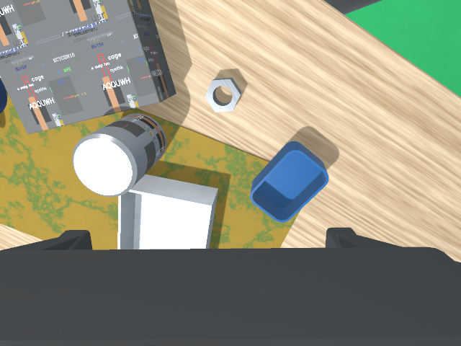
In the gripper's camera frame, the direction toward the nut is up.
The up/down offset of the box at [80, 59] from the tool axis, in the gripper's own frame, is 3.0 inches up.
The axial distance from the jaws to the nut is 11.8 inches.
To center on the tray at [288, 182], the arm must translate right.
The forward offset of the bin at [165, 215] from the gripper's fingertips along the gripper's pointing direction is 13.1 inches.
